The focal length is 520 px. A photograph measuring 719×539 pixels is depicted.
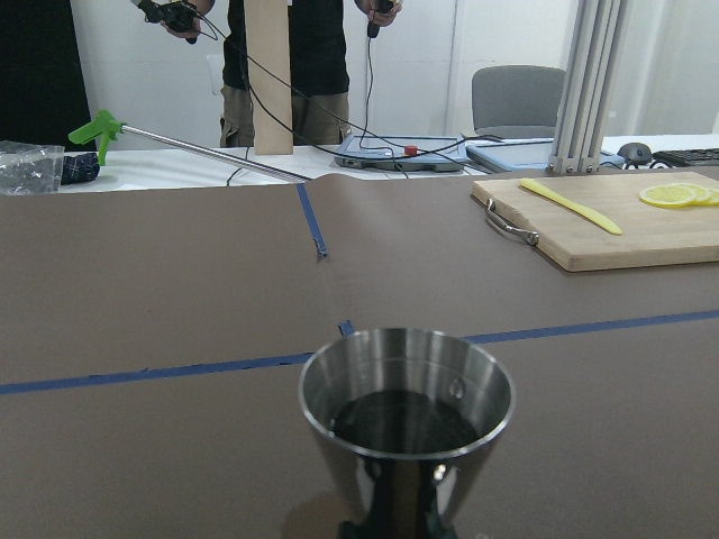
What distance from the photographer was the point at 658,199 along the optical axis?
30.30 inches

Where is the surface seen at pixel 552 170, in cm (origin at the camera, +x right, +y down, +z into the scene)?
(34.3, -18.3, 93.2)

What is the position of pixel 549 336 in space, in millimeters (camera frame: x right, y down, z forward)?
(187, 63, 513)

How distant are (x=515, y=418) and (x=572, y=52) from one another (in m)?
0.670

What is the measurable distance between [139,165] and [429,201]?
27.98 inches

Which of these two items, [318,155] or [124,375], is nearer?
[124,375]

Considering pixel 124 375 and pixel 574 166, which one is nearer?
pixel 124 375

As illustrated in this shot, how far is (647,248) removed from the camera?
0.620 meters

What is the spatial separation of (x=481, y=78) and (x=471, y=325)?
1.508m

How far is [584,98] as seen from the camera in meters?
0.852

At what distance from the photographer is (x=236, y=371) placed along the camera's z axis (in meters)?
0.457

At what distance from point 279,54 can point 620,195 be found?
2.536ft

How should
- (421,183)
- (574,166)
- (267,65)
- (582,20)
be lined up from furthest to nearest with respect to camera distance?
1. (267,65)
2. (421,183)
3. (574,166)
4. (582,20)

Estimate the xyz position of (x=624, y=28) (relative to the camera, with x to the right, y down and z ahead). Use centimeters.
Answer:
(40.8, -37.7, 80.4)

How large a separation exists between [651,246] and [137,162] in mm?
1070

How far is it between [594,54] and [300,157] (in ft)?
2.180

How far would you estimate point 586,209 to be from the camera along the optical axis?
728 millimetres

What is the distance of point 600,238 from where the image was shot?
64.4 cm

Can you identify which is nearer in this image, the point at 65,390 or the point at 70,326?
the point at 65,390

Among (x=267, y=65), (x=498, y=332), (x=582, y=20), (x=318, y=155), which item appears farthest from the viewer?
(x=318, y=155)

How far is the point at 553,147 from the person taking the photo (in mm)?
907

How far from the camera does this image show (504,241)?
0.725m

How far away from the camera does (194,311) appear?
534 millimetres
